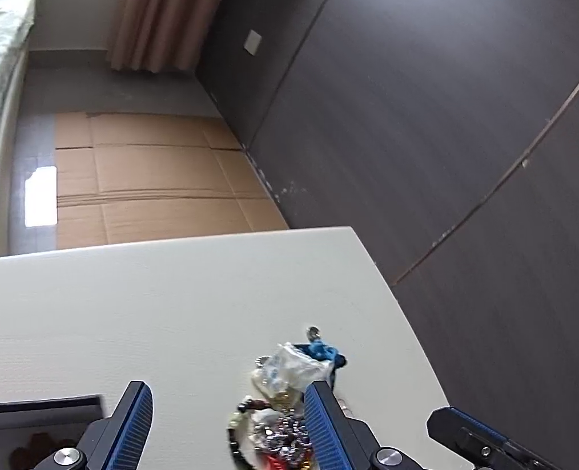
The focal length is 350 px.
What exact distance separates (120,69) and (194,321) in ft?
4.86

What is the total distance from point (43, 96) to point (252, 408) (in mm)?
1408

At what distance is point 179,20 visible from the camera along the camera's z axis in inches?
50.79

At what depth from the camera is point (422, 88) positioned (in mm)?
721

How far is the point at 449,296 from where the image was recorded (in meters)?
0.70

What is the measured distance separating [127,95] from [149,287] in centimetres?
130.5

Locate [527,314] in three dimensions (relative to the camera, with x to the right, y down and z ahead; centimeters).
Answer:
(46.6, 12.3, 55.1)

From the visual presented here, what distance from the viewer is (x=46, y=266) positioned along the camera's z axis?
0.23 metres

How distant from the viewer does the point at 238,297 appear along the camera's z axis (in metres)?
0.31

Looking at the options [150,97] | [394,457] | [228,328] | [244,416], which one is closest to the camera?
[394,457]

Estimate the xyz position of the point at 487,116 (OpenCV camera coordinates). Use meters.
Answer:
(0.410, -0.255, 0.608)

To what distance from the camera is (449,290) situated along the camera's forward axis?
69.6cm

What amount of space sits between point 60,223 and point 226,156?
25.76 inches

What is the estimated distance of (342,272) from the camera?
0.40 m

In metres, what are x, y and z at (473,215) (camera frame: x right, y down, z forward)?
(0.379, -0.053, 0.652)

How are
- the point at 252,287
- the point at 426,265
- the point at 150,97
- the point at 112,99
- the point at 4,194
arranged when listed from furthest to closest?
the point at 150,97 → the point at 112,99 → the point at 426,265 → the point at 4,194 → the point at 252,287

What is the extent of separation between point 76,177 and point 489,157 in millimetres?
1039

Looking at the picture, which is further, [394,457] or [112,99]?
[112,99]

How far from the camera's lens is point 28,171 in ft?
2.64

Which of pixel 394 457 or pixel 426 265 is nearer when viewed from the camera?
pixel 394 457

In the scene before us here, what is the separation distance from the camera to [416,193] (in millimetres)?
761

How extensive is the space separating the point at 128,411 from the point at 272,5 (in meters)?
1.38

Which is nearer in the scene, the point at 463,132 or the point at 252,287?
the point at 252,287
